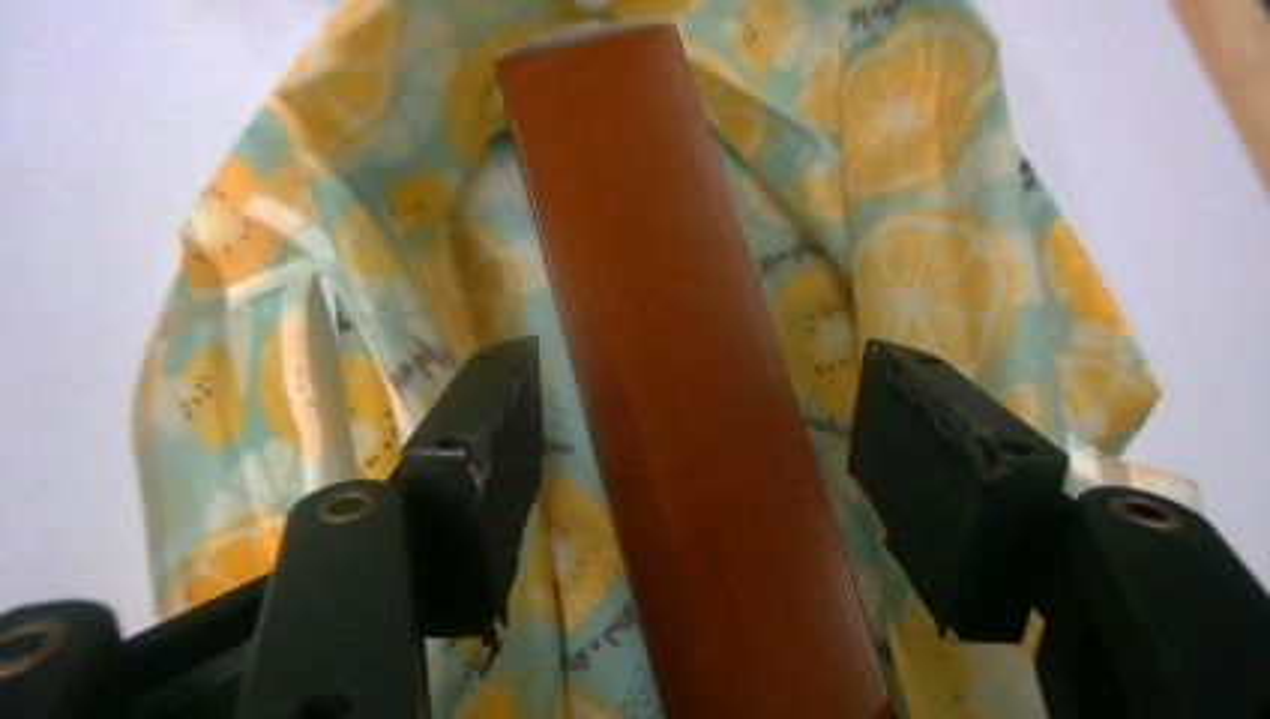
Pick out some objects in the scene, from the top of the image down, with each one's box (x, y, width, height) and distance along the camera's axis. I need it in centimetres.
- lemon print fabric: [135, 0, 1024, 719], 13.0 cm
- brown rectangular box: [497, 27, 396, 692], 14.2 cm

